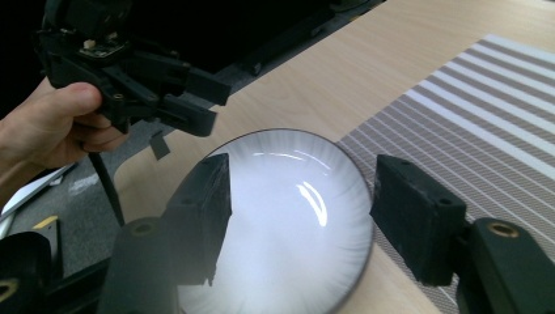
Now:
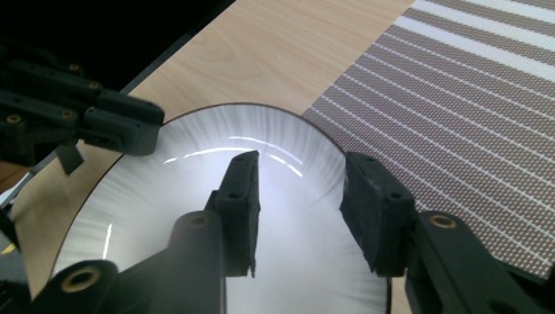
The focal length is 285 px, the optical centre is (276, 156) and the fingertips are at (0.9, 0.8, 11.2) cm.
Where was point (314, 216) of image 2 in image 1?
[328, 219]
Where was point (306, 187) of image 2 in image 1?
[330, 188]
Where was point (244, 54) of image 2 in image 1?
[296, 96]
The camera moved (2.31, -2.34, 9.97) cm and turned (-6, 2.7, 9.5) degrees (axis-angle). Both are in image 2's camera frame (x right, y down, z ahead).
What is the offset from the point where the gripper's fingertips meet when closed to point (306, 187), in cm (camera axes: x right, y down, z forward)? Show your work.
Match in image 1: (330, 188)
Lens distortion: small
Corrected for the turn = (330, 188) rotated by (6, -2.7, -9.5) degrees = (318, 150)
Shift in y = 150 − 187 = -37 px
Pixels from centre = 150 − 156 = -6 px
Depth = (focal length × move down − pixels from centre × move ahead) ÷ shift = (285 × (-2.34) − (-6) × 9.97) ÷ (-37) = (-666.9 − (-59.82)) ÷ (-37) = -607.08 ÷ (-37) = 16.4 cm
Right of the camera = (x − centre x) × depth ÷ focal length = (306 − 276) × 16.4 ÷ 285 = 1.7 cm
Down from the camera = (y − centre y) × depth ÷ focal length = (187 − 156) × 16.4 ÷ 285 = 1.8 cm
From the fingertips = (right, down, depth) − fingertips = (1.7, 1.8, 16.4) − (0.9, 0.8, 11.2) = (0.8, 1.0, 5.2) cm
If I closed now, would that point be between the fingertips? no
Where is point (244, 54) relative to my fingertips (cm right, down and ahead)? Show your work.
Match in image 1: (296, 96)
Lens distortion: small
Corrected for the turn = (296, 96) rotated by (6, -2.7, -9.5) degrees = (270, 63)
Shift in x = 270 − 244 = 26 px
Pixels from centre = 270 − 276 = -6 px
Depth = (focal length × move right − pixels from centre × move ahead) ÷ shift = (285 × 2.31 − (-6) × 9.97) ÷ 26 = (658.35 − (-59.82)) ÷ 26 = 718.17 ÷ 26 = 27.6 cm
Right of the camera = (x − centre x) × depth ÷ focal length = (244 − 276) × 27.6 ÷ 285 = -3.1 cm
Down from the camera = (y − centre y) × depth ÷ focal length = (54 − 156) × 27.6 ÷ 285 = -9.9 cm
From the fingertips = (right, down, depth) − fingertips = (-3.1, -9.9, 27.6) − (0.9, 0.8, 11.2) = (-4.0, -10.7, 16.4) cm
If I closed now, would that point be between the fingertips? no
